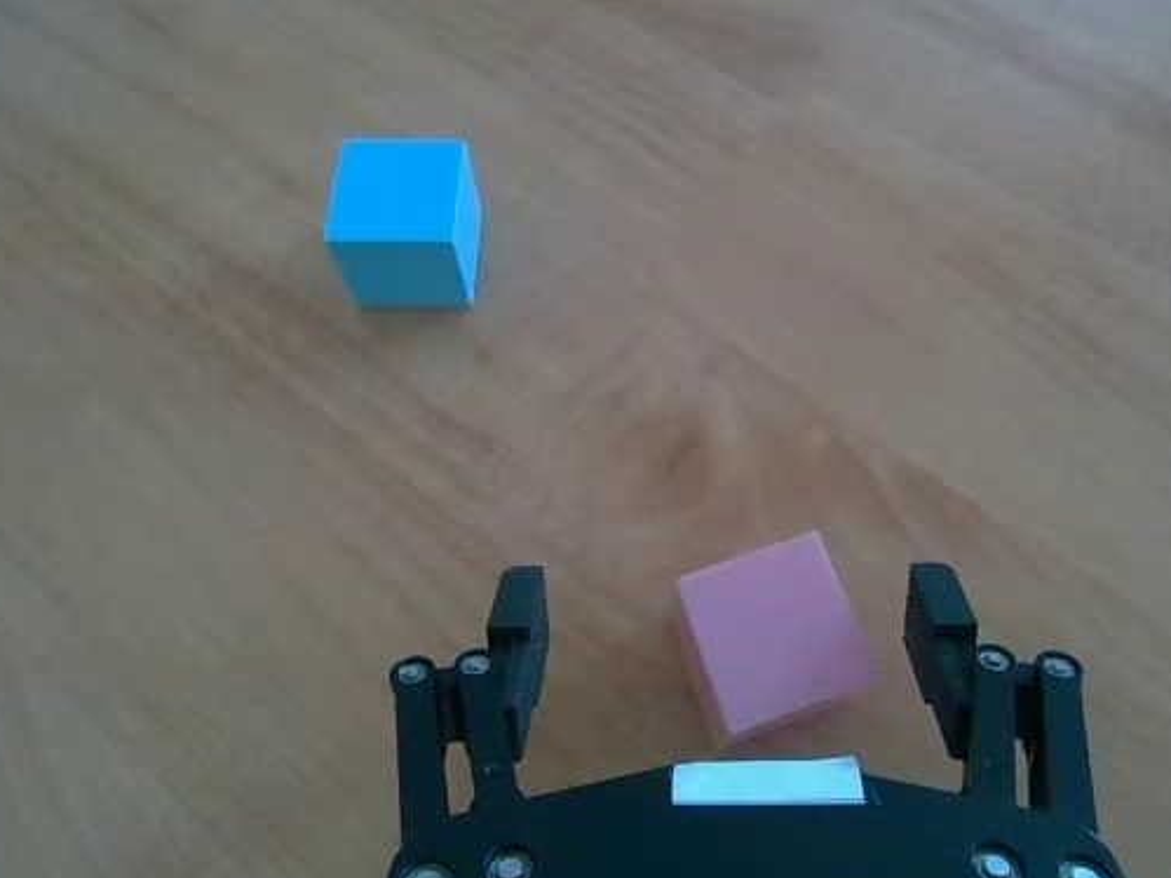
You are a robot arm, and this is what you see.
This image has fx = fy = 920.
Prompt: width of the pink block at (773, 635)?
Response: 3.1 centimetres

